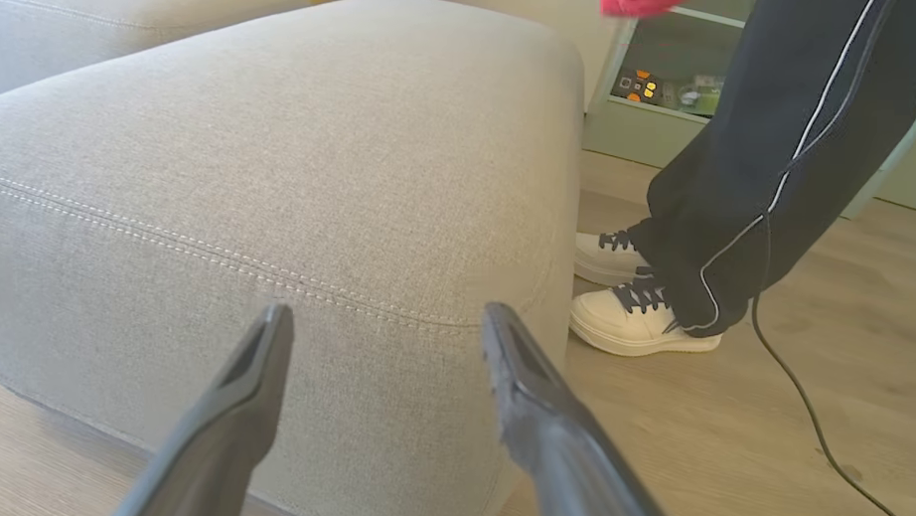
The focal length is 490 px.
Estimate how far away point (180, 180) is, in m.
0.348
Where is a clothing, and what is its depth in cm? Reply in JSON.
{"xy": [737, 178], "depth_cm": 64.1}
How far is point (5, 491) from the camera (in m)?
0.487
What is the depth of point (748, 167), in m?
0.622
